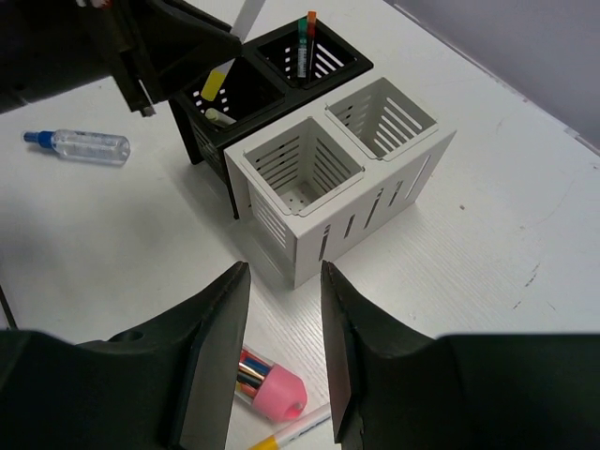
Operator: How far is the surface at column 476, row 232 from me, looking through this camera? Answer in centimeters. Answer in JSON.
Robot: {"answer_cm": 44}
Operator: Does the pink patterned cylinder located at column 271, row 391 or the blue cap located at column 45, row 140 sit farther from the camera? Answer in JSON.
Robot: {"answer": "blue cap"}
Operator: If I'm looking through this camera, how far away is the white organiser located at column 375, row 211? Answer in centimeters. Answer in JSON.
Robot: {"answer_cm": 37}
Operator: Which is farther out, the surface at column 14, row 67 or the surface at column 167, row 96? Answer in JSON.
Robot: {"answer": "surface at column 167, row 96"}
